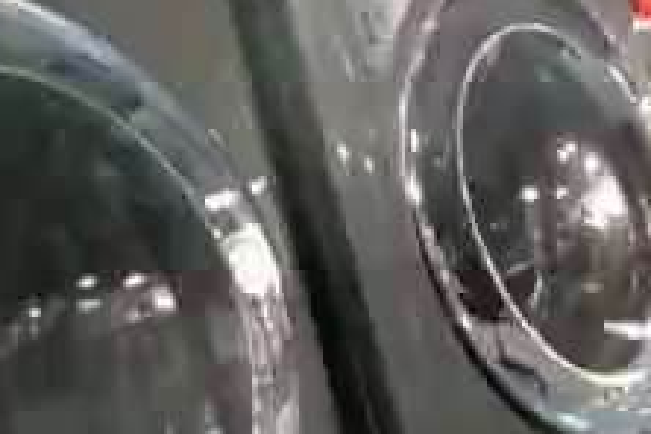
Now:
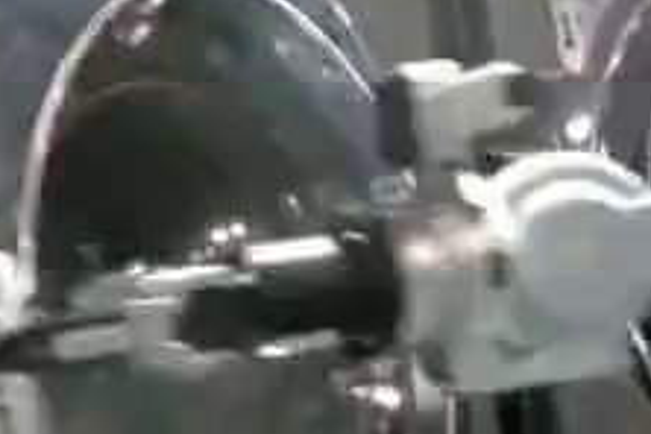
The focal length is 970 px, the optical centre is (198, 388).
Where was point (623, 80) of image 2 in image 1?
[428, 73]
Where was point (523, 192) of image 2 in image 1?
moved
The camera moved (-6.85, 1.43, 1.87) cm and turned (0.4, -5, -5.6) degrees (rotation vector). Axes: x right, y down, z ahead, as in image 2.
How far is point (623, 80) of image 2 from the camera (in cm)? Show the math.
Match in image 1: (428, 73)
Lens distortion: small
Without the rotation = (428, 73) rotated by (-0.4, 5, 5.6) degrees = (549, 101)
Parallax in x = 549 - 623 = -74 px
Pixels from centre = 549 - 198 = 351 px
Depth = (focal length × move right - pixels from centre × move ahead) / parallax = (970 × (-6.85) - 351 × 1.87) / (-74) = (-6644.5 - 656.37) / (-74) = -7300.87 / (-74) = 98.7 cm
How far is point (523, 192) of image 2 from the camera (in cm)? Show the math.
Match in image 1: it moved, so can't triangulate
Depth ≈ 43.3 cm
